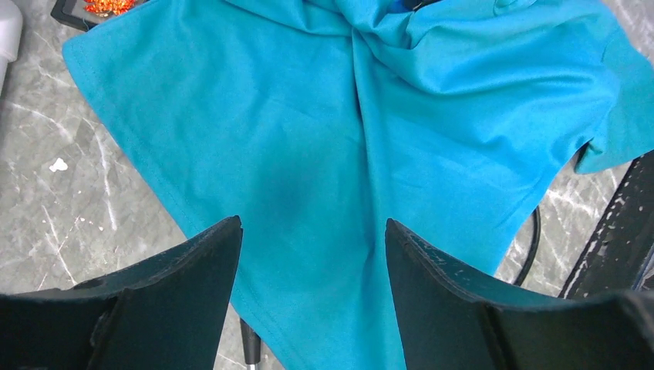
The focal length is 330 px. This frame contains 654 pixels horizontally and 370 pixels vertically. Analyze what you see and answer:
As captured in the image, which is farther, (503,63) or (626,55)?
(626,55)

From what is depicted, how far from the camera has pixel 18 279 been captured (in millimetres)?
253

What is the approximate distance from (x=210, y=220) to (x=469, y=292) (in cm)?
23.4

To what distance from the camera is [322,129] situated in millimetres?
296

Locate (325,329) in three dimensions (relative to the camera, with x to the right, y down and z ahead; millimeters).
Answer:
(-1, 117, 272)

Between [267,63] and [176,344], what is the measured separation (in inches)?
10.51

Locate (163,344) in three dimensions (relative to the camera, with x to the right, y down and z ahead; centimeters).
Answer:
(-3.9, 3.8, 7.9)

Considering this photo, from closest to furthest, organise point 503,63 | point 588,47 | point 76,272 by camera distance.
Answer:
1. point 76,272
2. point 503,63
3. point 588,47

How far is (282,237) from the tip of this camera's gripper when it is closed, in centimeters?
13.1

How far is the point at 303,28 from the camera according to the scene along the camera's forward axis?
0.300 metres

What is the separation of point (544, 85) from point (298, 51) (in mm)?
236

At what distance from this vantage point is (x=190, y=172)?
277 mm

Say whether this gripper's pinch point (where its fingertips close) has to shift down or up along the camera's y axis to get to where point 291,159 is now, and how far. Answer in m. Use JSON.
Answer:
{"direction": "up", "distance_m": 0.041}

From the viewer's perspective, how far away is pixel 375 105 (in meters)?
0.292

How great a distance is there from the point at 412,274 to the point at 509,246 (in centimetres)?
26.3

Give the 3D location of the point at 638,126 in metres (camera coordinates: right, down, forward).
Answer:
(0.341, -0.066, 0.360)

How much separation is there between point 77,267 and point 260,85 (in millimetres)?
211

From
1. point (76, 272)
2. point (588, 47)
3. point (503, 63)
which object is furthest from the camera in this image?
point (588, 47)

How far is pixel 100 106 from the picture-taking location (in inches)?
10.80

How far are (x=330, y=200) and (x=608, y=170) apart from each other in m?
0.312

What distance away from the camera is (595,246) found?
342 mm

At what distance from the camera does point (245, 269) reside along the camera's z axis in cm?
26.1

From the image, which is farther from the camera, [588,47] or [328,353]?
[588,47]

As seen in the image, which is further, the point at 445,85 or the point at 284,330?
the point at 445,85

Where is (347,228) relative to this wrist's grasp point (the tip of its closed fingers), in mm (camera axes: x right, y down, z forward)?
(24, 18, 134)

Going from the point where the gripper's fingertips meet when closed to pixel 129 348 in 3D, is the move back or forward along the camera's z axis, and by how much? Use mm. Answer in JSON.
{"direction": "back", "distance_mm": 84}

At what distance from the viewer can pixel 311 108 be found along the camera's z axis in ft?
0.981
